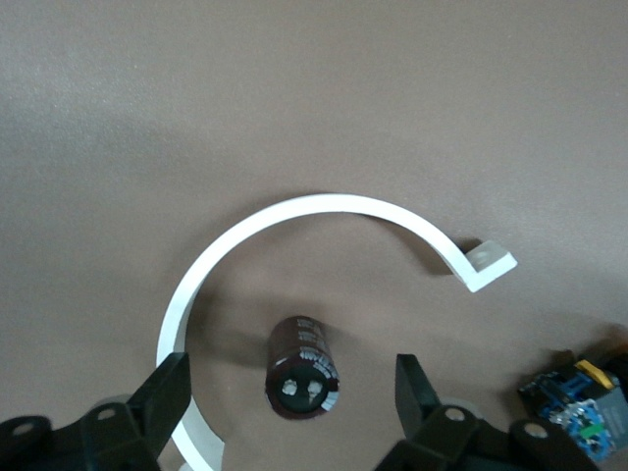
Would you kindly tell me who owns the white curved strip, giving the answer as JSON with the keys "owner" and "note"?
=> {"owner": null, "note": "The photo can't show who owns the white curved strip, so I can't tell."}
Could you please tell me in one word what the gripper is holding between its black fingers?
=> Nothing
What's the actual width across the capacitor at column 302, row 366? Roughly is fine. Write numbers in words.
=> three centimetres
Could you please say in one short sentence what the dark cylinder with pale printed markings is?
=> It is a cylindrical electrolytic capacitor.
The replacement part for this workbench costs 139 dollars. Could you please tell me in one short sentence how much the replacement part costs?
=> The replacement part costs 139 dollars.
